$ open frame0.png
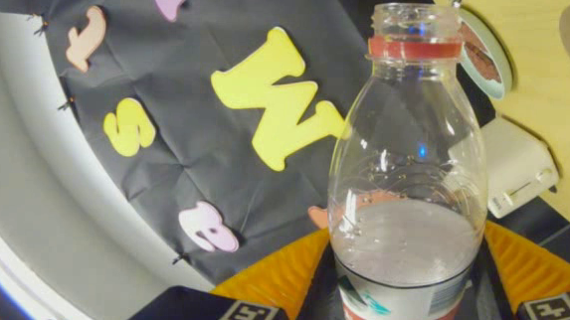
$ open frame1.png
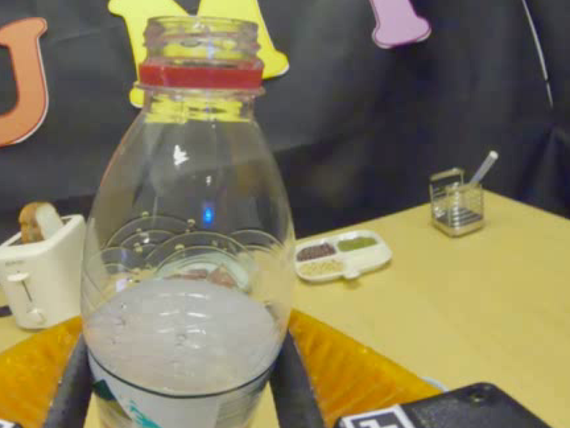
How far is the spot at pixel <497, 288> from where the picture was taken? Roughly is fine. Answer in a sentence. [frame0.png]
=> I'd say 79 millimeters.
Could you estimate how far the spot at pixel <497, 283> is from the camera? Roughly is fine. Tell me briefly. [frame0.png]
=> Somewhere near 81 millimeters.
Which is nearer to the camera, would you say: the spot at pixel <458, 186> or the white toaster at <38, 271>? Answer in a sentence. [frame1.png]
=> The white toaster at <38, 271> is closer to the camera.
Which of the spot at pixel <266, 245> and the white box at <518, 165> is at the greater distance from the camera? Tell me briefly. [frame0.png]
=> the spot at pixel <266, 245>
